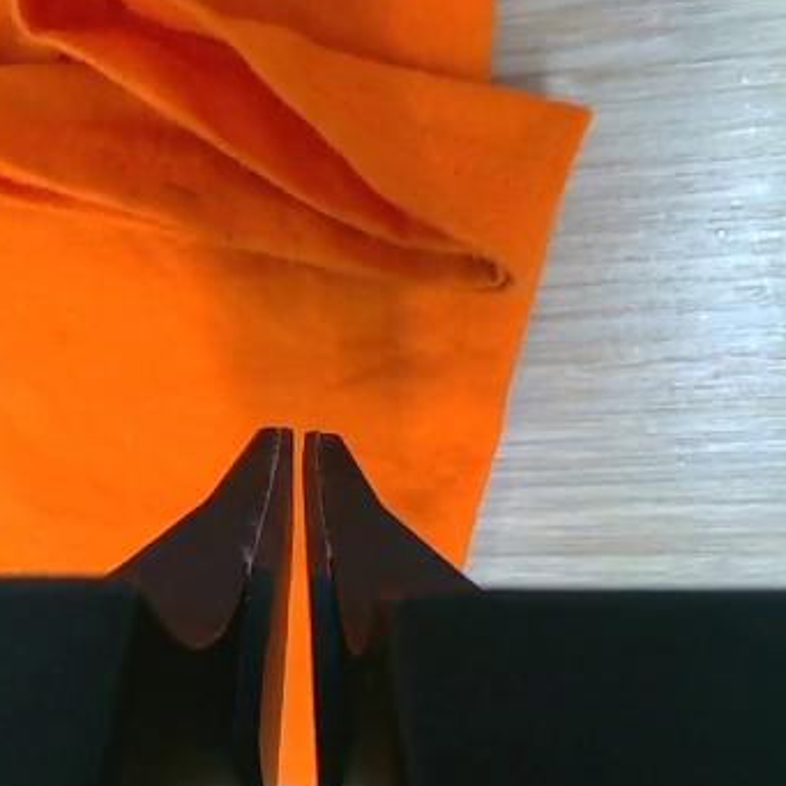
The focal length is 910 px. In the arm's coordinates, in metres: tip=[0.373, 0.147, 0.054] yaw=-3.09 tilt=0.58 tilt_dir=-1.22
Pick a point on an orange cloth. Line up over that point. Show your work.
Orange cloth: at (42, 144)
Where the gripper would land: (318, 395)
Offset right in the picture ≈ -0.044 m
Offset up in the picture ≈ 0.048 m
Picture right, in the arm's axes = (cos(yaw), sin(yaw)) = (cos(-3.09), sin(-3.09)) = (-0.999, -0.052)
Picture up, in the arm's axes = (-sin(yaw), cos(yaw)) = (0.052, -0.999)
Move = offset right × picture right + offset up × picture up = -0.044 × (-0.999, -0.052) + 0.048 × (0.052, -0.999) = (0.046, -0.046) m
Goal = tip + move = (0.373, 0.147) + (0.046, -0.046) = (0.419, 0.101) m
Distance to move = √(0.046² + (-0.046)²) = 0.065 m
Already lined up (within 0.02 m)? 0.065 ≥ 0.02, so no
